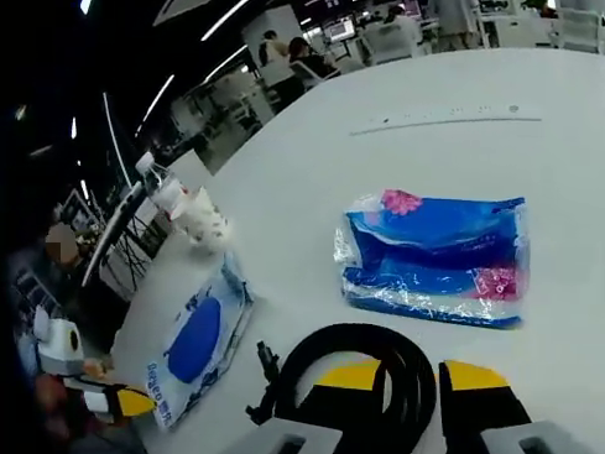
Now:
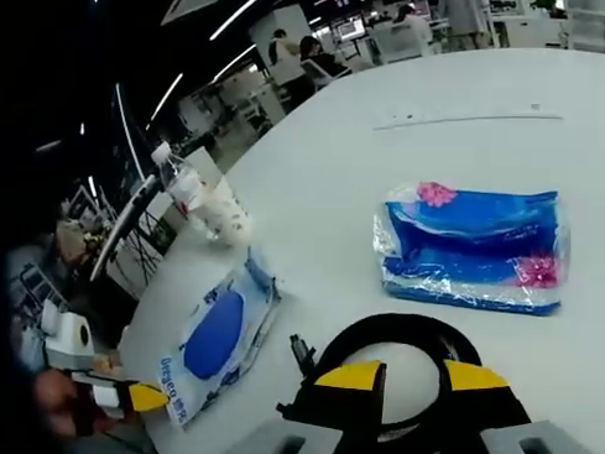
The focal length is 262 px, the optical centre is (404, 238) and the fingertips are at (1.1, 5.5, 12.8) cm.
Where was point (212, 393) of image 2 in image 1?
[194, 394]
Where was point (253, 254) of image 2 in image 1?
[228, 261]
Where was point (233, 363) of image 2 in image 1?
[212, 364]
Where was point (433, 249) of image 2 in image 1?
[393, 259]
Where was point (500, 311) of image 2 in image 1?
[456, 323]
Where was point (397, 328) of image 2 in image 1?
[354, 338]
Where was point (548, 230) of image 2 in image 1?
[508, 240]
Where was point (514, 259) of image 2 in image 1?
[473, 270]
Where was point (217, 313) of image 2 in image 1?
[197, 319]
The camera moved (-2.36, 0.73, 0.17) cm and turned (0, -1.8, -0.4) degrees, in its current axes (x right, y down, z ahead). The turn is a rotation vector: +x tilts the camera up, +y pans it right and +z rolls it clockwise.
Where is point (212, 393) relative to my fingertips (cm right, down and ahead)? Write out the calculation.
In image 1: (194, 394)
Lens distortion: too large to triangulate
Depth by eye ≈ 15.2 cm
Right of the camera ≈ -16.9 cm
Down from the camera ≈ 13.7 cm
Offset = (right, down, depth) - fingertips = (-16.9, 13.7, 15.2) - (1.1, 5.5, 12.8) = (-18.0, 8.2, 2.4) cm
If I closed now, would that point be between the fingertips? no
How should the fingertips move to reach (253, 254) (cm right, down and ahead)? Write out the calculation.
In image 1: (228, 261)
Lens distortion: too large to triangulate
Depth by eye ≈ 24.6 cm
Right of the camera ≈ -16.2 cm
Down from the camera ≈ 1.7 cm
Offset = (right, down, depth) - fingertips = (-16.2, 1.7, 24.6) - (1.1, 5.5, 12.8) = (-17.3, -3.8, 11.8) cm
If I closed now, would that point be between the fingertips? no
